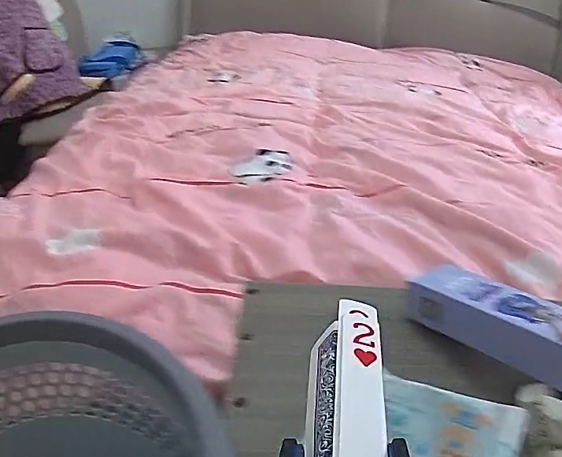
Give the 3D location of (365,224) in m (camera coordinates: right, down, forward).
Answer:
(0.105, -0.006, 0.605)

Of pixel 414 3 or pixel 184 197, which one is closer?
pixel 184 197

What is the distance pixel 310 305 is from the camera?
35.2 cm

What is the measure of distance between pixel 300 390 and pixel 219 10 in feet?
6.981

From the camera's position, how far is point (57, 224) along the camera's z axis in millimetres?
594

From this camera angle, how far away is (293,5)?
2.044m

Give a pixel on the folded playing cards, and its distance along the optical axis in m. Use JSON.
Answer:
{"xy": [352, 424], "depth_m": 0.109}

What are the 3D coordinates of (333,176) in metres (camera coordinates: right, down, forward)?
(0.076, -0.078, 0.722)

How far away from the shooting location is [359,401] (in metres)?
0.117

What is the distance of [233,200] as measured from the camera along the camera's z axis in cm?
64.9

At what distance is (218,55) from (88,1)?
1.104 m

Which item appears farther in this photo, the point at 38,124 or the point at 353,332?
the point at 38,124

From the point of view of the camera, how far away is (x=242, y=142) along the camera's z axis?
2.706ft

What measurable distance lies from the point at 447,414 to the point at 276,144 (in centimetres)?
63.6

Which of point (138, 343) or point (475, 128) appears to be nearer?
point (138, 343)

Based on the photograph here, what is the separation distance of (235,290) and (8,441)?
0.904 feet

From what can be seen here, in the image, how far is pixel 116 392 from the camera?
304 mm

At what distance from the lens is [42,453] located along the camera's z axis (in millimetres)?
328
